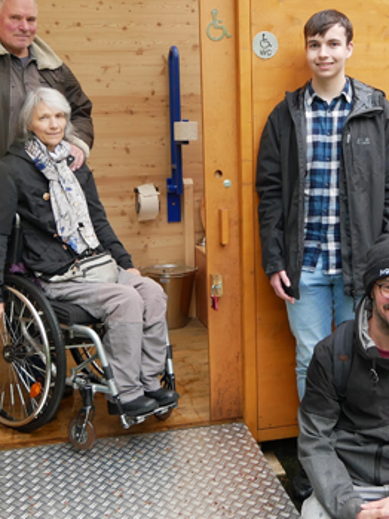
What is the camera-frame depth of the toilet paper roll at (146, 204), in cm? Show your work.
Opposite edges: (146, 183), (148, 220)
True size across the line of sight ≈ 26.2 cm
Apparent size = √((148 - 146)² + (220 - 183)²) = 37 px
Focal length ≈ 750 px
Distance = focal length · true size / apparent size = 750 · 26.2 / 37 = 531.1 cm
